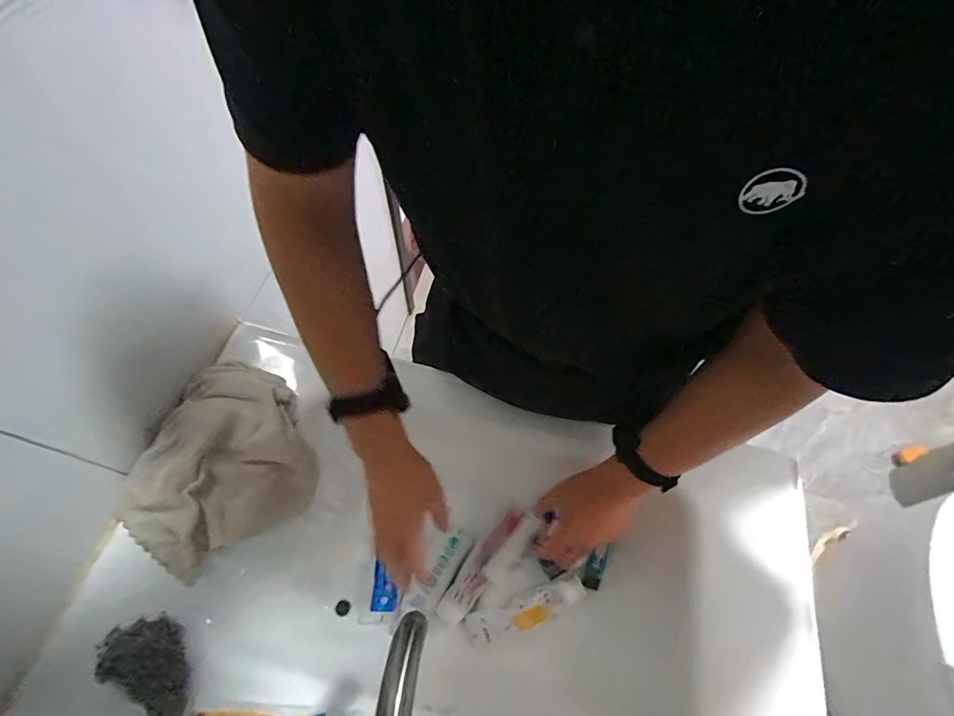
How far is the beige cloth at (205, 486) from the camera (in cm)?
55.5
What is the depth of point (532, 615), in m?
0.570
